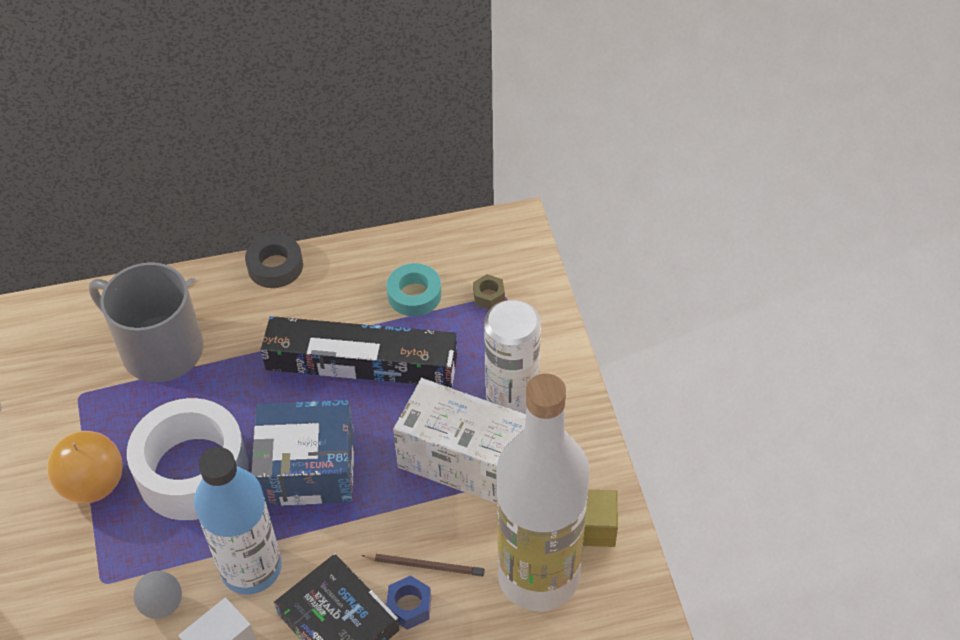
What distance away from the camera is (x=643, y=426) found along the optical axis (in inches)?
92.31

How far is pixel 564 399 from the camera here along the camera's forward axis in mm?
1005

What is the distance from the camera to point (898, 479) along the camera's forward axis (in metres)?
2.272

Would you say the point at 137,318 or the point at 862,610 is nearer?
the point at 137,318

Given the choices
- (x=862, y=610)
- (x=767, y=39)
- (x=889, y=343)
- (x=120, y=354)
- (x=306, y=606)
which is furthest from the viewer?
(x=767, y=39)

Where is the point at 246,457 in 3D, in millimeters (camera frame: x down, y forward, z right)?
(134, 1311, -228)

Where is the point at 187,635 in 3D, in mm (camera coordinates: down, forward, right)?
(275, 1174, -255)

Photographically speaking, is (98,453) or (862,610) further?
(862,610)

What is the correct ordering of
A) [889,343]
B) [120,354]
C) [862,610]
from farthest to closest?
1. [889,343]
2. [862,610]
3. [120,354]

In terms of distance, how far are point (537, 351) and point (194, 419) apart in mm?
342

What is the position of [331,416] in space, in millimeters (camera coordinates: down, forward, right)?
(92, 1287, -142)

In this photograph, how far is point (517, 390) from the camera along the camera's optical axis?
4.274 feet

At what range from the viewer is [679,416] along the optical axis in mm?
2356

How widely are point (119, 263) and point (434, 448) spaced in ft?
2.611

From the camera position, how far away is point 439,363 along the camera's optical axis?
4.413 ft

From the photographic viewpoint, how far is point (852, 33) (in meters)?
2.956

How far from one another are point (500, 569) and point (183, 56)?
0.776 meters

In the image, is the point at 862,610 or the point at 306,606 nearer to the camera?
the point at 306,606

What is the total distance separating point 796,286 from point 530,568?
1.503 metres

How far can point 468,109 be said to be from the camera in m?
1.795

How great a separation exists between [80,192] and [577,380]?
762mm

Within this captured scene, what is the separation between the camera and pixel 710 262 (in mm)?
2567

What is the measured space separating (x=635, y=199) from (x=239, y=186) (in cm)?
106.8
